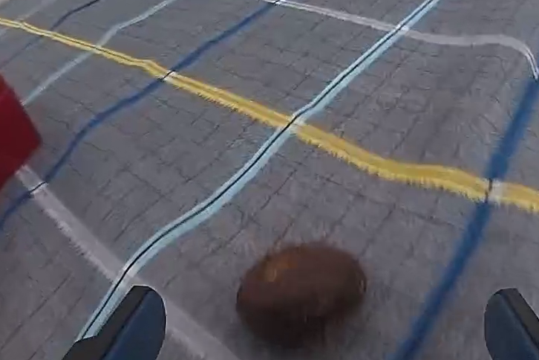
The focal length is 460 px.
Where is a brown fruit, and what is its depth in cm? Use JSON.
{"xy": [301, 292], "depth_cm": 13.3}
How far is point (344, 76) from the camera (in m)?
0.252
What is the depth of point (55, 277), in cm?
17.5
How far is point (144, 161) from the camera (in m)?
0.221
